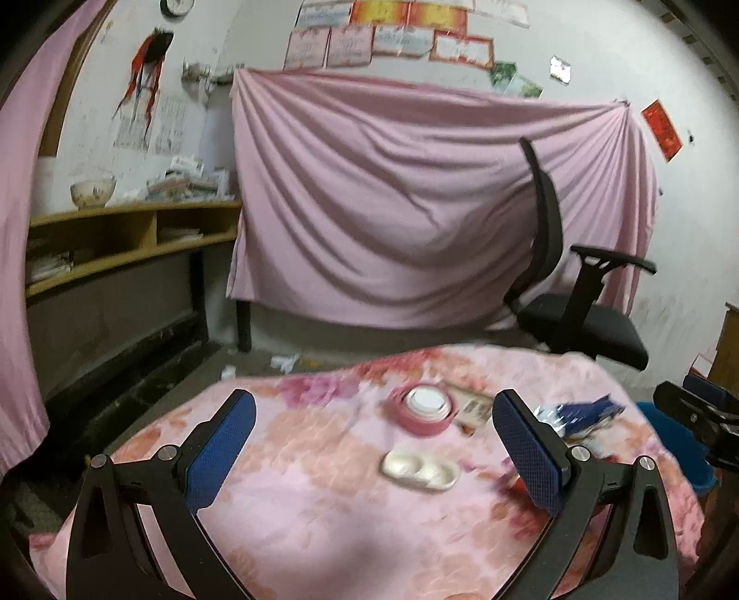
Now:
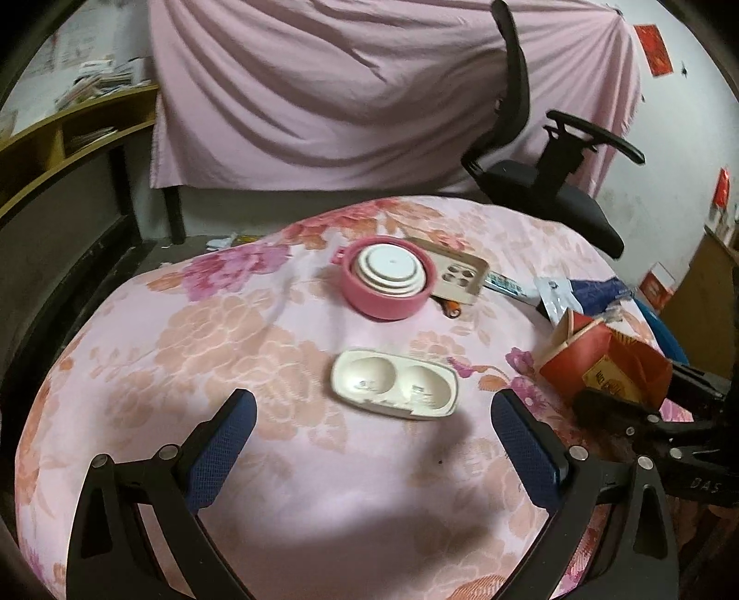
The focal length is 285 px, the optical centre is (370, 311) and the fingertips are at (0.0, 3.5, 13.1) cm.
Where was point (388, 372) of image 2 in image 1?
[418, 463]
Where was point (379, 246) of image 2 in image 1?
[421, 388]
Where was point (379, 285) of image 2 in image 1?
[419, 413]
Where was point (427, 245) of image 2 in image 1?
[456, 387]
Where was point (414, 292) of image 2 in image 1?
[441, 418]
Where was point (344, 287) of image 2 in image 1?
[396, 413]
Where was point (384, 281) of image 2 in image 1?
[423, 411]
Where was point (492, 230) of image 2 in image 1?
[511, 370]
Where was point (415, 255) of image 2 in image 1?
[445, 395]
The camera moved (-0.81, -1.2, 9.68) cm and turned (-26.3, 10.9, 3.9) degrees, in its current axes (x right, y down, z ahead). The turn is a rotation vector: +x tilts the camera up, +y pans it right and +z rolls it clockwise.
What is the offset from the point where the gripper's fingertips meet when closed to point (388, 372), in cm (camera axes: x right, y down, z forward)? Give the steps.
Match in image 1: (418, 463)
Lens distortion: too large to triangulate
Estimated depth ≈ 13.2 cm
Right of the camera = (x − centre x) × depth / focal length = (388 − 370) × 13.2 / 285 = 0.8 cm
Down from the camera = (y − centre y) × depth / focal length = (372 − 311) × 13.2 / 285 = 2.8 cm
From the fingertips = (right, down, depth) − fingertips = (0.8, 2.8, 13.2) − (0.0, 3.5, 13.1) = (0.8, -0.7, 0.1) cm
Is that point where the fingertips would close? yes
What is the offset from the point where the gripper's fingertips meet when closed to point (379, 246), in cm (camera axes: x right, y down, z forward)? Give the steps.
Match in image 1: (421, 388)
Lens distortion: too large to triangulate
Estimated depth ≈ 17.6 cm
Right of the camera = (x − centre x) × depth / focal length = (379 − 370) × 17.6 / 285 = 0.6 cm
Down from the camera = (y − centre y) × depth / focal length = (246 − 311) × 17.6 / 285 = -4.0 cm
From the fingertips = (right, down, depth) − fingertips = (0.6, -4.0, 17.6) − (0.0, 3.5, 13.1) = (0.6, -7.5, 4.5) cm
Is that point where the fingertips would close? no
